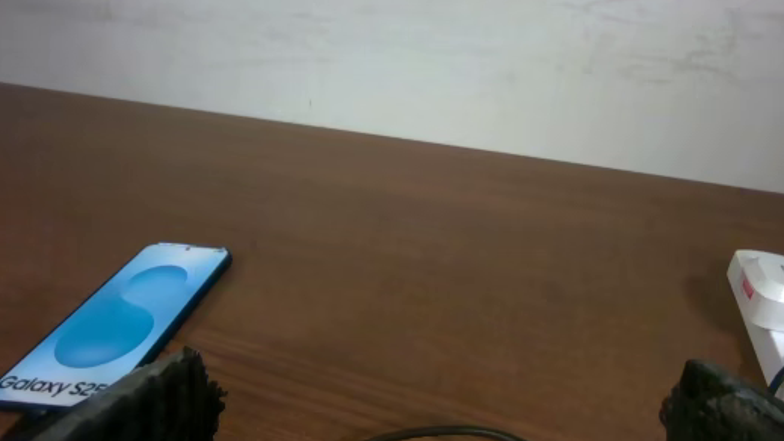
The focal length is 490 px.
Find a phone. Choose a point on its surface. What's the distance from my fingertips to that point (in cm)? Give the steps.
Where the fingertips would meet: pixel (444, 379), depth: about 9.5 cm
Phone: pixel (123, 323), depth: about 32.8 cm
Forward = object depth - fingertip depth = 32.8 - 9.5 = 23.3 cm
Right of the fingertips: about -21.8 cm
Down from the fingertips: about 4.9 cm
Distance = sqrt(forward^2 + right^2 + down^2) = sqrt(23.3^2 + (-21.8)^2 + 4.9^2) = 32.3 cm
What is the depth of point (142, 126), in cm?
65.7
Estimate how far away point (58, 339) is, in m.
0.314
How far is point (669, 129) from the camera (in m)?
0.574
